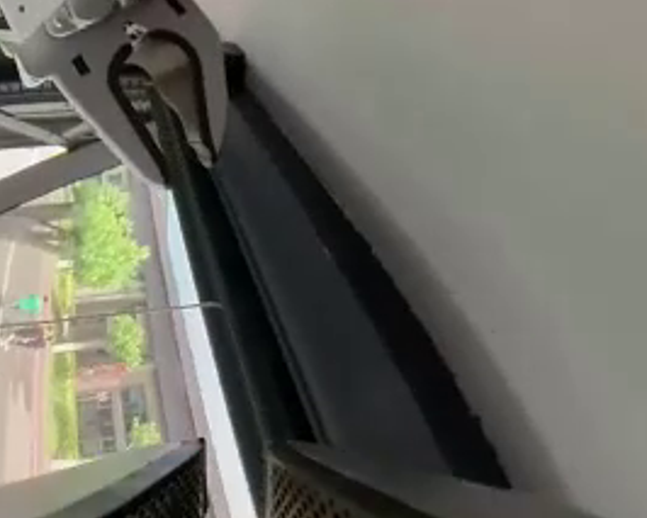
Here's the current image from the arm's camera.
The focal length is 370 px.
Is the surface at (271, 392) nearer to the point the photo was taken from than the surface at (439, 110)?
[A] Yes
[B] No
A
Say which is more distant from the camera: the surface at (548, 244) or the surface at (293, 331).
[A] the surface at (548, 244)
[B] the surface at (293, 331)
B
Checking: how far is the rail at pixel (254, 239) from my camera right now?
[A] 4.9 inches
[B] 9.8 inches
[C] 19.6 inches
B
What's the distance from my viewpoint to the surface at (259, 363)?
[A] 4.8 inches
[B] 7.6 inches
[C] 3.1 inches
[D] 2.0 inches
B
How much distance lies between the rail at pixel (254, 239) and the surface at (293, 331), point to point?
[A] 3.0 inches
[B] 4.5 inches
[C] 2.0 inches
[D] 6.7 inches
A
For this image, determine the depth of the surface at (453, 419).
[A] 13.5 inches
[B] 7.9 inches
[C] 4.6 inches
B
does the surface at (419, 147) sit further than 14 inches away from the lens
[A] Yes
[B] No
B
